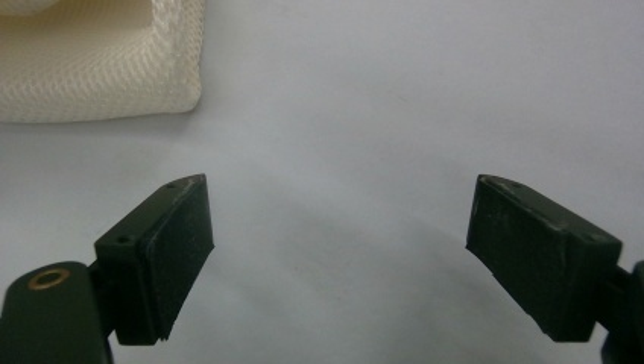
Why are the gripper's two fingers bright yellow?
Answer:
They aren't; they're black or very dark.
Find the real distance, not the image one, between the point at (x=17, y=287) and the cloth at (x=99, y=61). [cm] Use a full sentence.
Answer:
The 3D distance between the point at (x=17, y=287) and the cloth at (x=99, y=61) comes to 11.2 cm.
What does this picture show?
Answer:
Two dark gripper fingers are held apart over a pale surface, with part of a cream woven item in the top left corner.
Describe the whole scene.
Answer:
The view looks toward a plain, whitish surface with soft shadows on it. A cream item with a woven texture is partly visible in the upper left corner. Two dark gripper fingers come in from the lower left and lower right, with nothing held between them.
